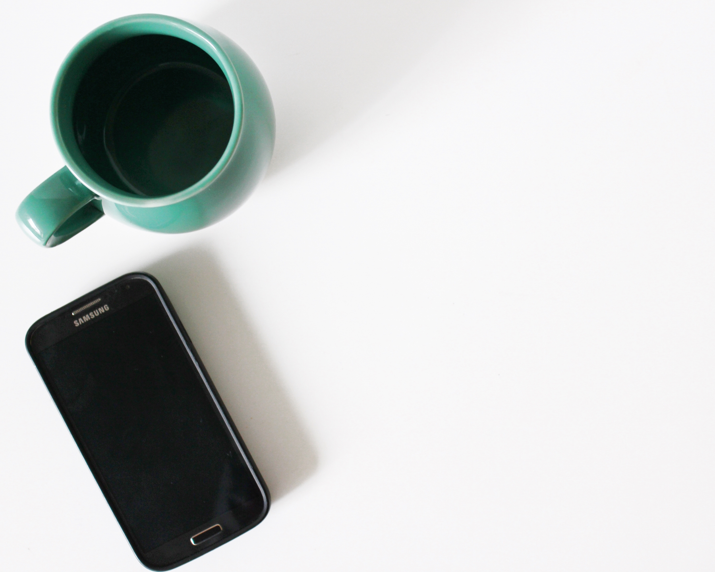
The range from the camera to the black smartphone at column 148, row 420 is 39.7 centimetres.
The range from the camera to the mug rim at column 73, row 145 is 32.3 centimetres.
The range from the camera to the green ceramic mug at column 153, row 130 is 37.3 centimetres.
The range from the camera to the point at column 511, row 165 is 39.1 centimetres.
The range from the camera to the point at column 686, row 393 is 39.5 centimetres.
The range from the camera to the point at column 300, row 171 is 39.4 centimetres.
